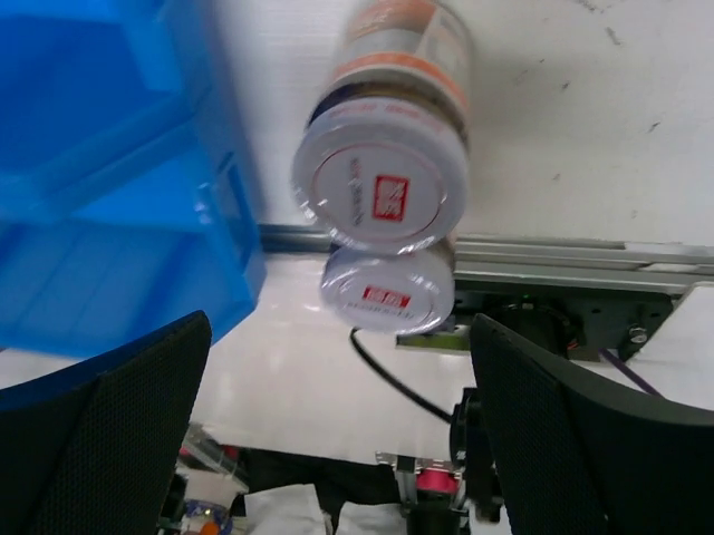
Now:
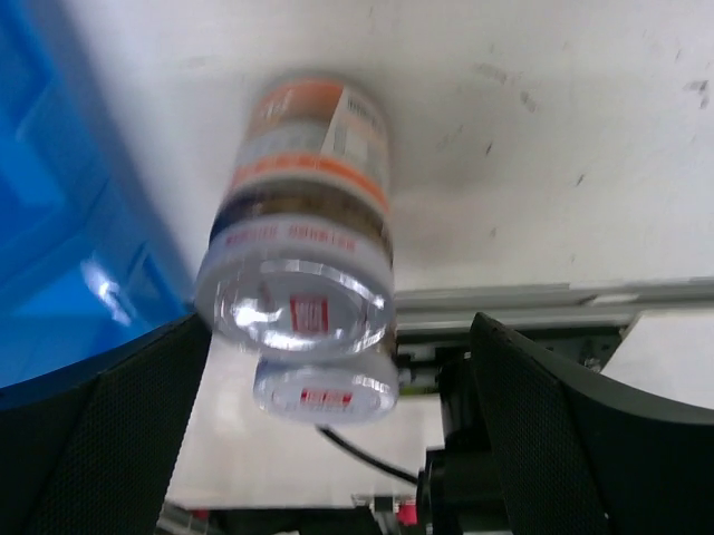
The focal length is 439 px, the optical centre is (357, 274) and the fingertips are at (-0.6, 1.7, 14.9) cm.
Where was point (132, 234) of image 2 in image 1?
[222, 142]
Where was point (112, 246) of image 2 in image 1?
[209, 145]
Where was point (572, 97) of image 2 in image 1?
[659, 34]
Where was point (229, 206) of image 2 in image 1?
[330, 93]
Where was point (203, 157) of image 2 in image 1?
[296, 74]
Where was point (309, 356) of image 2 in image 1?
[379, 246]
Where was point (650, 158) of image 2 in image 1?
out of view
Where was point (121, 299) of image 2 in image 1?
[210, 197]
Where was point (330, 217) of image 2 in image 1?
[421, 104]
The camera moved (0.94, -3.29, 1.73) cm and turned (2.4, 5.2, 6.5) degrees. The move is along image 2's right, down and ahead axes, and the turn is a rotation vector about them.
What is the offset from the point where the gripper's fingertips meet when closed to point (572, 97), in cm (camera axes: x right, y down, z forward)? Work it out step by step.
In image 1: (659, 34)
Lens distortion: small
Without the rotation = (659, 34) rotated by (-2.4, -5.2, -6.5) degrees = (573, 41)
Shift in y = 41 - 97 = -56 px
Pixels from centre = 41 - 274 = -233 px
Depth = (focal length · move down - pixels from centre · move ahead) / shift = (439 · (-3.29) - (-233) · 1.73) / (-56) = (-1444.31 - (-403.09)) / (-56) = -1041.22 / (-56) = 18.6 cm
Right of the camera ≈ 9.3 cm
Down from the camera ≈ -7.6 cm
From the fingertips = (right, down, depth) - fingertips = (9.3, -7.6, 18.6) - (-0.6, 1.7, 14.9) = (9.9, -9.3, 3.7) cm
Would closing now pinch that exact spot? no
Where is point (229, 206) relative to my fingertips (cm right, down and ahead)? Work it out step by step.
In image 1: (330, 93)
Lens distortion: small
Without the rotation = (330, 93) rotated by (-2.4, -5.2, -6.5) degrees = (271, 119)
Shift in y = 119 - 206 = -87 px
Pixels from centre = 119 - 274 = -155 px
Depth = (focal length · move down - pixels from centre · move ahead) / shift = (439 · (-3.29) - (-155) · 1.73) / (-87) = (-1444.31 - (-268.15)) / (-87) = -1176.16 / (-87) = 13.5 cm
Right of the camera = (x - centre x) · depth / focal length = (229 - 357) · 13.5 / 439 = -3.9 cm
Down from the camera = (y - centre y) · depth / focal length = (206 - 274) · 13.5 / 439 = -2.1 cm
From the fingertips = (right, down, depth) - fingertips = (-3.9, -2.1, 13.5) - (-0.6, 1.7, 14.9) = (-3.3, -3.8, -1.4) cm
Would closing now pinch that exact spot? no
